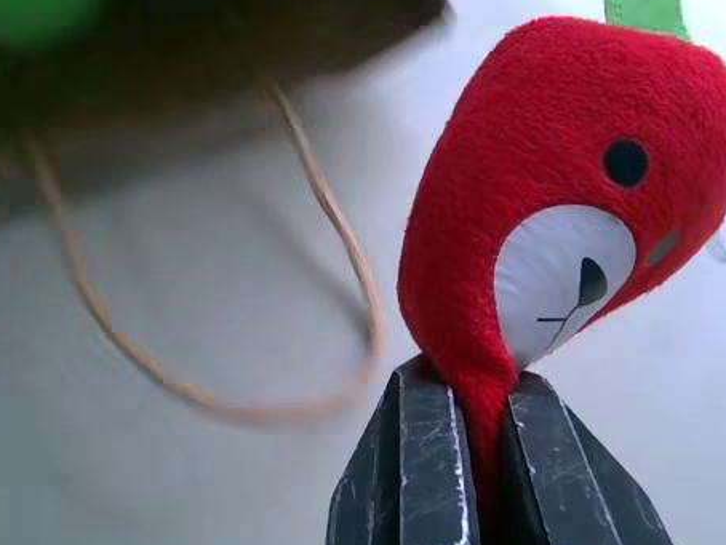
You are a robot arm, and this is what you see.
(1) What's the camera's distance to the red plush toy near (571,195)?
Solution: ~7.9 cm
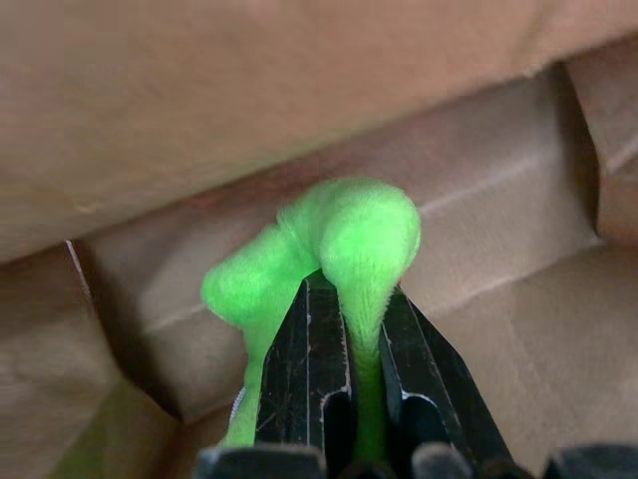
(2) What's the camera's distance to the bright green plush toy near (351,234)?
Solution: ~7.8 cm
